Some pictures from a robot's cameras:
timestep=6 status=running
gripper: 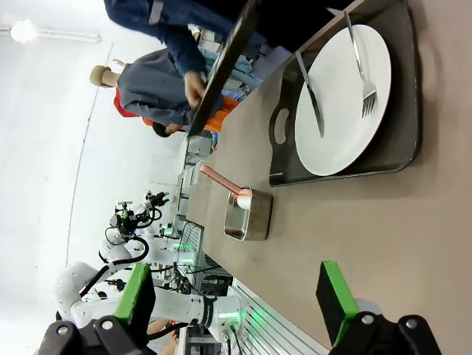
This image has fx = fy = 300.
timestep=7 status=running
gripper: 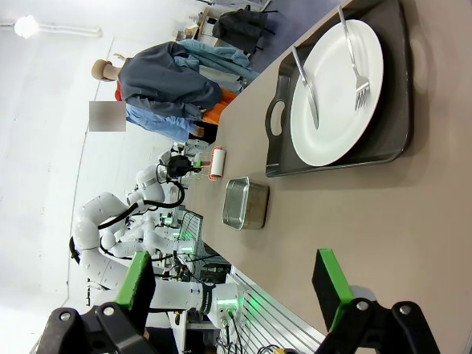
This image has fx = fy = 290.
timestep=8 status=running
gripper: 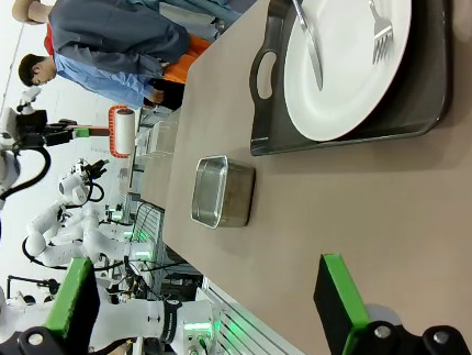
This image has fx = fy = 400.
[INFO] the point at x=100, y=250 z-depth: 82.5in.
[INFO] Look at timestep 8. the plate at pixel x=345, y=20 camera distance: 18.1in.
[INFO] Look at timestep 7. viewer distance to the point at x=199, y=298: 40.8in.
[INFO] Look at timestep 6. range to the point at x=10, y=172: 145.6in.
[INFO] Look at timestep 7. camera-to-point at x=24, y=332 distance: 127.1in.
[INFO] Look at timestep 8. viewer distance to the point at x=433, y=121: 12.4in.
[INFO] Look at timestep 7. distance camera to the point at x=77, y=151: 163.7in.
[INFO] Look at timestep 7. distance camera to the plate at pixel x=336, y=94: 17.9in.
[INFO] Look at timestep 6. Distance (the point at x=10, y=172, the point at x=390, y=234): 196.6in.
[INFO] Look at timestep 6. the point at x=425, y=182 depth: 11.4in.
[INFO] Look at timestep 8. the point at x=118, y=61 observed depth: 69.3in.
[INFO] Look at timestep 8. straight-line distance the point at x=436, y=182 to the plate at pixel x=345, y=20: 9.7in.
